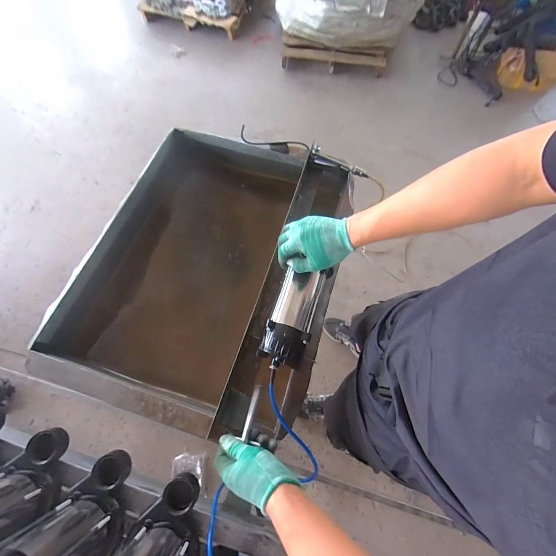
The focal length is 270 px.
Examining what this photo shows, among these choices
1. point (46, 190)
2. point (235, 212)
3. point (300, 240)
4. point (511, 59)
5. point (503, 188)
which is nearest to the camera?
point (503, 188)

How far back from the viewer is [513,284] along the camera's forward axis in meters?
0.25

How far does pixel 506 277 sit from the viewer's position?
0.854 ft

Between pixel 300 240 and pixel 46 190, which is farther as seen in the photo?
pixel 46 190

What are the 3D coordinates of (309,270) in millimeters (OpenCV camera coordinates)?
(56, -14, 477)

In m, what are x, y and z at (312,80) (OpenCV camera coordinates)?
(0.259, -1.473, 2.027)

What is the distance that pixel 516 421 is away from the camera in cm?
19.4

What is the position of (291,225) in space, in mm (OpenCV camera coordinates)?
(26, -98, 508)

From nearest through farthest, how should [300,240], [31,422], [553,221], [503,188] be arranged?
[553,221] → [503,188] → [300,240] → [31,422]

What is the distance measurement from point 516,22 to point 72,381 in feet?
9.60

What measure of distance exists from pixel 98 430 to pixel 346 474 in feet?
3.56

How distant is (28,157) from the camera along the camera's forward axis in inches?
61.82

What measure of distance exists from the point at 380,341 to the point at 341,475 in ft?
3.33

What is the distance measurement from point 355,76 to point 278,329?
2.36 metres

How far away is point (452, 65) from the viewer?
78.75 inches

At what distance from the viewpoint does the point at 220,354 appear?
2.700 ft

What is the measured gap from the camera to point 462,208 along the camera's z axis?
0.36 metres

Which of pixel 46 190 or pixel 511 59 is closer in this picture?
pixel 46 190

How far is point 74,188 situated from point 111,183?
20.6cm

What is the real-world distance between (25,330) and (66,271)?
343 mm

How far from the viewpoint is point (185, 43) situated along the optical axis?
2.02 m

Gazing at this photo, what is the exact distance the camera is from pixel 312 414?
1183 millimetres

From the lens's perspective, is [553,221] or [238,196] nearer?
[553,221]
